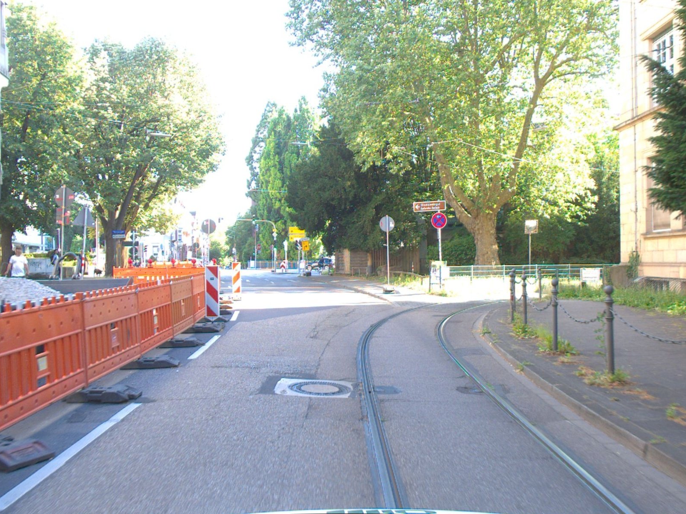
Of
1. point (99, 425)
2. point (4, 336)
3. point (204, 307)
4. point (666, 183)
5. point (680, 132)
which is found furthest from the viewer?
point (204, 307)

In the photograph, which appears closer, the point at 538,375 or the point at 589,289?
the point at 538,375

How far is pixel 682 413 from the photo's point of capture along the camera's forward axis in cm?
626

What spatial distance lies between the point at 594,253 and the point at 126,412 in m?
38.5

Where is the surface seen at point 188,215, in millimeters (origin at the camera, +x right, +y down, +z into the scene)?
(-14792, -3755, 66166)

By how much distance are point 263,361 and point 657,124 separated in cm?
671

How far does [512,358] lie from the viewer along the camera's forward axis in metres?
10.4

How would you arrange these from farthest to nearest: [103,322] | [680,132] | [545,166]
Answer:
[545,166], [680,132], [103,322]

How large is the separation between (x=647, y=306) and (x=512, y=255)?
28.3 meters

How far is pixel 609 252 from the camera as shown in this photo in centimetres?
4155

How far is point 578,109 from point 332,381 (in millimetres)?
30331

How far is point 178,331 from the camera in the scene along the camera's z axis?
12.2 m

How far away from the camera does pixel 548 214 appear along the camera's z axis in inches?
1565

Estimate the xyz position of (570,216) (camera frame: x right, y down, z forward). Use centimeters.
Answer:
(1349, -227, 4096)

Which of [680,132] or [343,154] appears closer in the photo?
[680,132]

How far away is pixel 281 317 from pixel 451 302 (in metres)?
8.37

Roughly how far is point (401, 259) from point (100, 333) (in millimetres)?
39028

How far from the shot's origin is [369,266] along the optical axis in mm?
47075

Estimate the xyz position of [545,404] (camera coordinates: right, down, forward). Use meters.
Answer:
(2.17, 1.50, 7.41)

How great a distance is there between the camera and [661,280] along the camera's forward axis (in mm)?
22513

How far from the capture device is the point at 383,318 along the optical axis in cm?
1763

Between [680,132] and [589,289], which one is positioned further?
[589,289]

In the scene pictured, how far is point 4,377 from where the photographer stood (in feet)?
18.1
